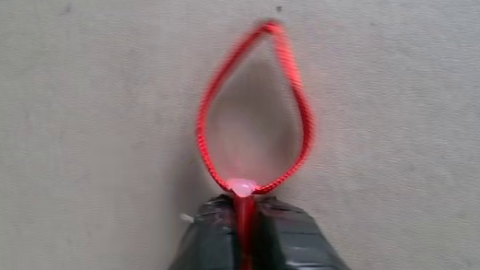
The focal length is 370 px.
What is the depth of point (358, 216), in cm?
9.8
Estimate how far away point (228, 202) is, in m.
0.094
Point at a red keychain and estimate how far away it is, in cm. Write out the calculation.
Location: (243, 188)
Edge pixels: (206, 167), (313, 131)
Span in pixels = sqrt((313 - 206)**2 + (167 - 131)**2) = 113 px
Actual span ~ 3.1 cm
Distance from the camera = focal length * actual span / span in pixels = 370 * 3.1 / 113 = 10.2 cm
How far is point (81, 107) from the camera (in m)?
0.119
